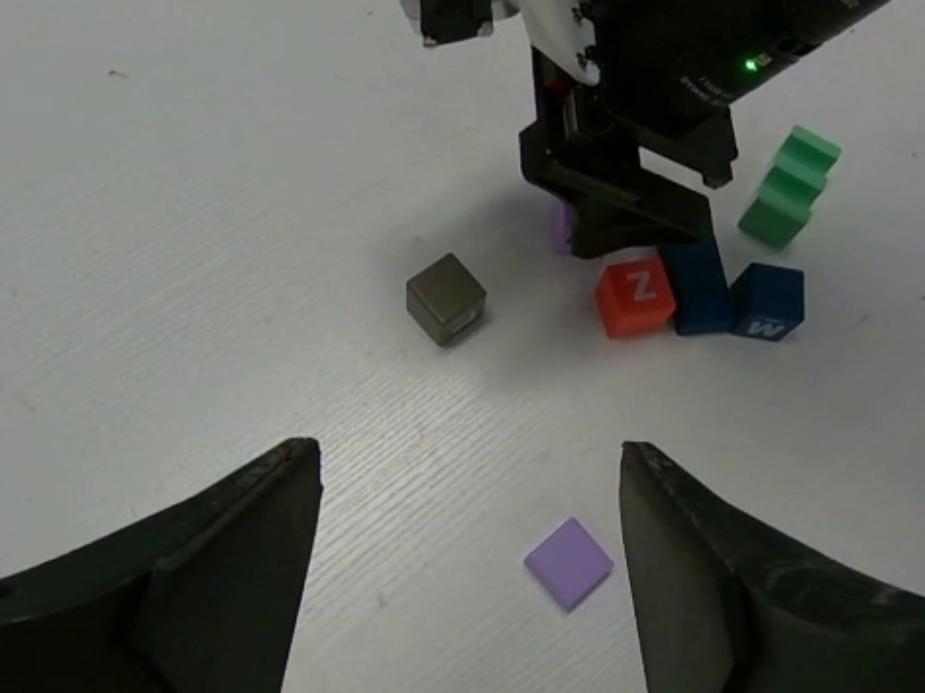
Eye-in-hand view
Scanning this photo from bottom to top, which do you reach first, the lilac block near <568, 564> or the red block near <633, 293>? The lilac block.
Tapping the lilac block near <568, 564> on its right side as the camera sees it: will that move the lilac block near <568, 564> away from the blue block near <768, 295>? Yes.
Which vertical edge of the picture, left or right, is furthest from the red block near <633, 293>? Left.
Suppose a pointer is wrongly resting on the blue block near <768, 295> instead of the lilac block near <568, 564>. To fix it, should it slide right or left in the picture? Left.
The red block near <633, 293> lands on which side, right or left, if the image is flipped top-to-bottom? Right.
